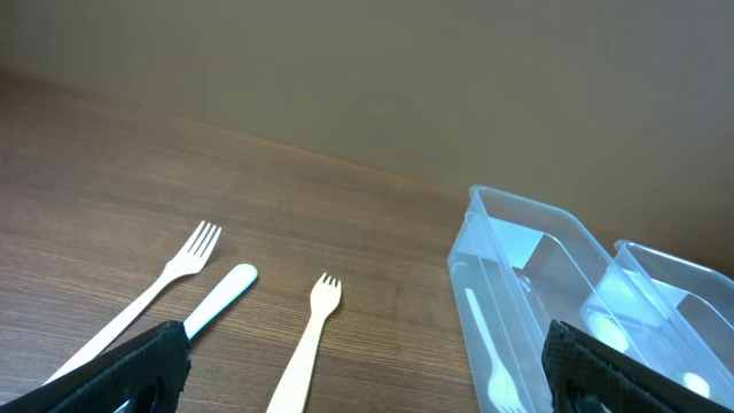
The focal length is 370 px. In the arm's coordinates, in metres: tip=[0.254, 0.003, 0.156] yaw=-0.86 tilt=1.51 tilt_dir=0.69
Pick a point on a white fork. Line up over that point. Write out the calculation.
White fork: pixel (187, 263)
Spot straight below the gripper: below the image
Error right in the image ~ -0.115 m
Error up in the image ~ 0.194 m
Image right, in the arm's axes = (cos(yaw), sin(yaw)) = (cos(-0.86), sin(-0.86)) = (0.652, -0.758)
Image up, in the arm's axes = (-sin(yaw), cos(yaw)) = (0.758, 0.652)
Move = error right * image right + error up * image up = -0.115 * (0.652, -0.758) + 0.194 * (0.758, 0.652) = (0.072, 0.214) m
Goal = tip + move = (0.254, 0.003) + (0.072, 0.214) = (0.326, 0.217) m
Length of the move = sqrt(0.072**2 + 0.214**2) = 0.226 m
Lined up before the move (within 0.02 m)? 0.226 >= 0.02, so no
